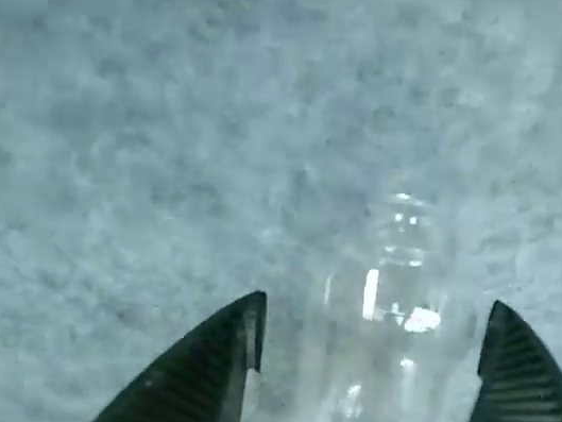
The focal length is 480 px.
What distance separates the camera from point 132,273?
145 millimetres

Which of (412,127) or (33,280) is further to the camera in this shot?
(33,280)

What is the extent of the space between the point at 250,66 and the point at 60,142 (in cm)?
5.5

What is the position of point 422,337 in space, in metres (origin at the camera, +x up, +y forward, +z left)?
(-0.039, 0.145, -0.044)

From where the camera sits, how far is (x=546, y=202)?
12.5 centimetres

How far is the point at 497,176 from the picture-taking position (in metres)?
0.124

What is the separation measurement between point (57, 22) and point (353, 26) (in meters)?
0.071

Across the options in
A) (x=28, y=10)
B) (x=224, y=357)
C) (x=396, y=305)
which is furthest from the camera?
(x=396, y=305)

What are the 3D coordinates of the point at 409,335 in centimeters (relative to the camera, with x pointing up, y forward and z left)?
(-3.8, 14.5, -4.0)

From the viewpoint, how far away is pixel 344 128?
0.404ft

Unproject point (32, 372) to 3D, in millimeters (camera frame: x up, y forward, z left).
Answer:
(-53, 164, 82)

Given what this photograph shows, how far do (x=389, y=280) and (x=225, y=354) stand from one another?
0.058 meters

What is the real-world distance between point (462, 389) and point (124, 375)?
0.111 meters

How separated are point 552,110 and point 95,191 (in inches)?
4.82

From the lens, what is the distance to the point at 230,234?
5.41 inches

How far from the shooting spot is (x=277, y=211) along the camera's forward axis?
0.438 ft

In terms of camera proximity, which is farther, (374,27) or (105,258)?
(105,258)

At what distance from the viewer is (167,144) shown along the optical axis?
0.129 meters

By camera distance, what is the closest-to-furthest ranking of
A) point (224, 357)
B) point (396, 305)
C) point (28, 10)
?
point (224, 357) < point (28, 10) < point (396, 305)

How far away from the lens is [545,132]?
4.68 inches

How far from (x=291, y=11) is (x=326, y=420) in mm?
128

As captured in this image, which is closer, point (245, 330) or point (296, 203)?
point (245, 330)

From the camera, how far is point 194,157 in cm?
13.0
